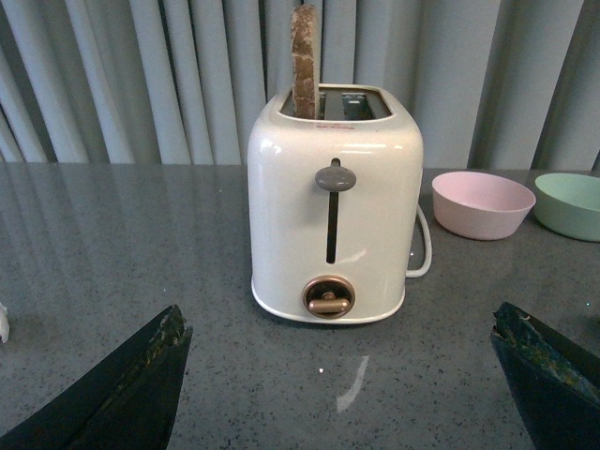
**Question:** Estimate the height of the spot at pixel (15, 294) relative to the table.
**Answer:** It's 0.0 centimeters up.

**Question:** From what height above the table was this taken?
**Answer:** It's 22.2 centimeters up.

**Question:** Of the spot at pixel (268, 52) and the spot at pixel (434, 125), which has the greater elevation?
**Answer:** It's the spot at pixel (268, 52).

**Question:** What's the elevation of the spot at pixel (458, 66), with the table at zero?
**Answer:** Its height is 16.7 centimeters.

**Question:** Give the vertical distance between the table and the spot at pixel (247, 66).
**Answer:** Its height is 16.3 centimeters.

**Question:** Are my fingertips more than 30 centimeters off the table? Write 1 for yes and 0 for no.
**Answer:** 0

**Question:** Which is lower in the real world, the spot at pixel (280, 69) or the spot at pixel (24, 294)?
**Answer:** It's the spot at pixel (24, 294).

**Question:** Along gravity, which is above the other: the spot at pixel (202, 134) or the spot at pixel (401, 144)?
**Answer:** The spot at pixel (401, 144) is higher.

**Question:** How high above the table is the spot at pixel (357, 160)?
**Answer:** Its height is 14.7 centimeters.

